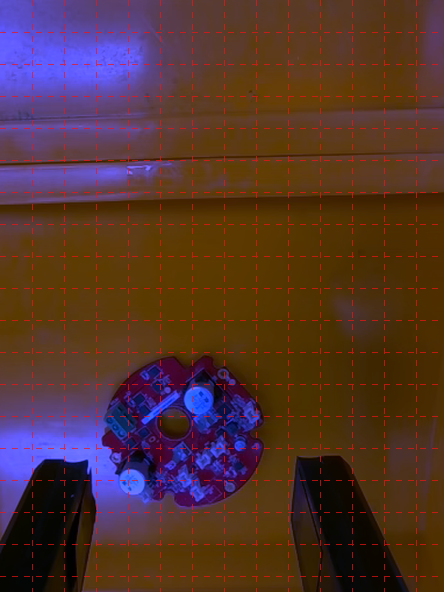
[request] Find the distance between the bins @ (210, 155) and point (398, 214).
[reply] Around 12.3 cm.
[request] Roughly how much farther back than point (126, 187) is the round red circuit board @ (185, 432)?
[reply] Around 10.3 cm.
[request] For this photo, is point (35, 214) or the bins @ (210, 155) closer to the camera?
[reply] The bins @ (210, 155).
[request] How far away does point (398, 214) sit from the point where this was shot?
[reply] Around 24.2 cm.
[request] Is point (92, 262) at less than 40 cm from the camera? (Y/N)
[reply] Y.
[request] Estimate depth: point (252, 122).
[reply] Around 16.4 cm.
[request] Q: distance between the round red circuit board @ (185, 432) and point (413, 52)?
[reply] Around 23.5 cm.
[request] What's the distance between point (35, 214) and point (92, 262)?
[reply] Around 3.9 cm.
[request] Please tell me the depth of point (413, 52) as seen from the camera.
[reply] Around 21.7 cm.
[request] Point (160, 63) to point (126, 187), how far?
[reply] Around 8.5 cm.
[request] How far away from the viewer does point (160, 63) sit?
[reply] Around 21.3 cm.
